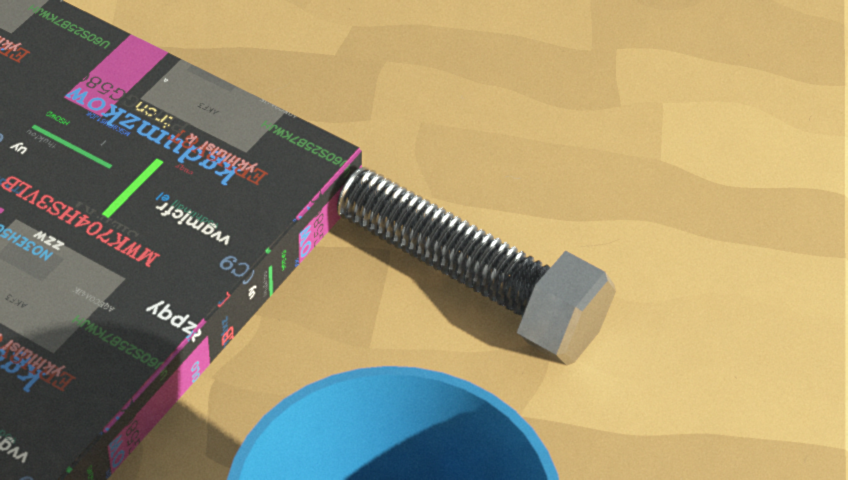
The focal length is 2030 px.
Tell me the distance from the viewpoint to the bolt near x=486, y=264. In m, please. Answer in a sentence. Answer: Its depth is about 0.667 meters.
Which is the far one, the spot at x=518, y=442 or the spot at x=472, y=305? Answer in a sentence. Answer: That would be the spot at x=472, y=305.
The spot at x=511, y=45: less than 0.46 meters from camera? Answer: no
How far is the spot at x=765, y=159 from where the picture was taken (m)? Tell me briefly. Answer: Depth: 0.732 meters.
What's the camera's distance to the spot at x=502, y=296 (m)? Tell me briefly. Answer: Looks like 0.668 meters.
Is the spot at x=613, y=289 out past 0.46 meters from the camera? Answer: yes
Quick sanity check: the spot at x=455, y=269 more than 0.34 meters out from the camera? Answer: yes
